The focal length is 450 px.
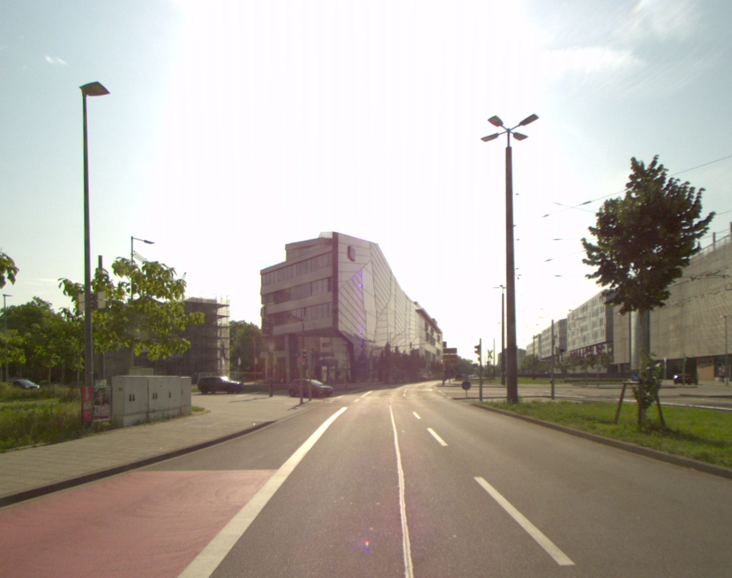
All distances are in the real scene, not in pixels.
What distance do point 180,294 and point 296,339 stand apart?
60226 millimetres

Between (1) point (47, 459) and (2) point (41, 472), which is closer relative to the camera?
(2) point (41, 472)

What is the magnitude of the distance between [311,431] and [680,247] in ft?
33.0

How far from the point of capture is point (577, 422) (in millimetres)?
12531

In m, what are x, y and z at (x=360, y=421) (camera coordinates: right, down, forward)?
(-0.21, 4.78, 15.70)

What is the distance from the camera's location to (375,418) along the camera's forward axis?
16.6 meters

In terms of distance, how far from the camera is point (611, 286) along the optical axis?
1103cm

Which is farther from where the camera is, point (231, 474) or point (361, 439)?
point (361, 439)

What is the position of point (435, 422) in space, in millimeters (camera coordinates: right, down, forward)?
(2290, 4402, 14261)

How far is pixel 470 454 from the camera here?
8.43 meters

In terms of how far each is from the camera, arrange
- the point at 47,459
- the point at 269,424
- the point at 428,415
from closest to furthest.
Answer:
1. the point at 47,459
2. the point at 269,424
3. the point at 428,415

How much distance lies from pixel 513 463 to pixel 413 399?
21224mm

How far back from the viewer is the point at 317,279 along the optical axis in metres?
69.3

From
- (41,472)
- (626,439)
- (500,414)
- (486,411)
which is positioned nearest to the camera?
(41,472)

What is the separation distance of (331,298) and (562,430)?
5642 cm

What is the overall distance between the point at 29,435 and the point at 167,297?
850cm

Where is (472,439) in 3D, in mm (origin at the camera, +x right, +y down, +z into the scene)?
(2569, 3626, 10350)

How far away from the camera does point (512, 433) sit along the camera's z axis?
1120 cm

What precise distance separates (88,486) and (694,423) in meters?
15.4

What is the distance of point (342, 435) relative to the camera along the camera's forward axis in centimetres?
1191

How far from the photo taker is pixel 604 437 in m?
9.42

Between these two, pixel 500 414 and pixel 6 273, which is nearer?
pixel 6 273

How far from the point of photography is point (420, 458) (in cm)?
816
